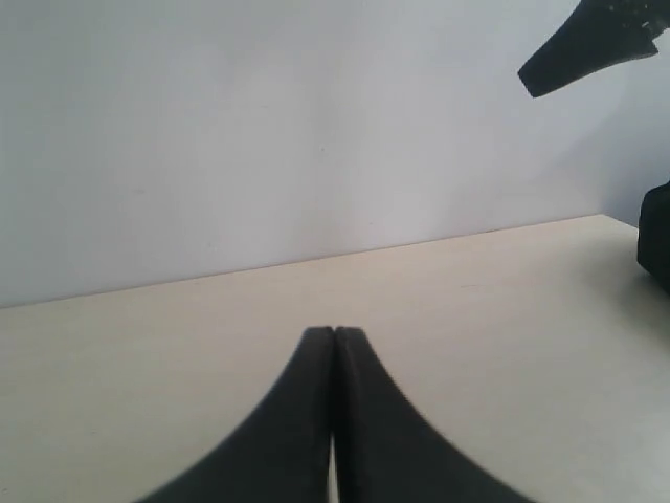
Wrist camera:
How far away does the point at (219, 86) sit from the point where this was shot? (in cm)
Close to 61.5 centimetres.
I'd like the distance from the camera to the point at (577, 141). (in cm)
Somewhere near 85.8 centimetres.
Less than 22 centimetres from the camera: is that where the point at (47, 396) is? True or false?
false
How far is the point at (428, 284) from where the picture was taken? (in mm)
It's about 705 millimetres away.
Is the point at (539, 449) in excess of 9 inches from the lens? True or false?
true
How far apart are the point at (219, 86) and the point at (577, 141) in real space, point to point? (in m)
It comes to 0.592 metres.
